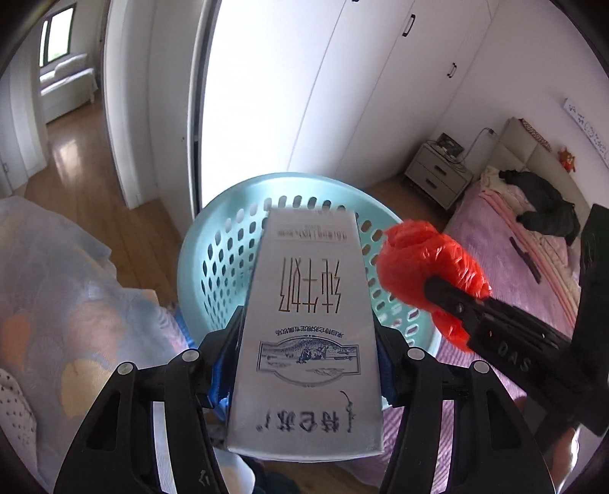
**Question:** Need to know the nearer one: pixel (146, 273) or the carton at (308, 327).
**Answer:** Looking at pixel (146, 273) and the carton at (308, 327), what sits nearer the lens is the carton at (308, 327).

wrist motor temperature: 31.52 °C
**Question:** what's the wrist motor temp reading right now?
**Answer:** 31.52 °C

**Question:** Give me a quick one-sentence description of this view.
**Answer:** Black gripper jaws hold a white carton with printed text over a light blue perforated basket, while another black gripper holds a crumpled red plastic bag in a bedroom with white wardrobes and a bed with pink bedding.

**Question:** From the camera, how far is pixel (437, 157)?
**Answer:** The estimated depth of pixel (437, 157) from the camera is 59.2 in.

**Question:** which is deeper pixel (292, 406) or pixel (420, 133)
**Answer:** Out of pixel (292, 406) and pixel (420, 133), the one further from the camera is pixel (420, 133).

**Question:** If you measured from the camera, would pixel (244, 368) or pixel (341, 269) be closer?
**Answer:** When pixel (244, 368) and pixel (341, 269) are compared by distance to the camera, the closer is pixel (244, 368).

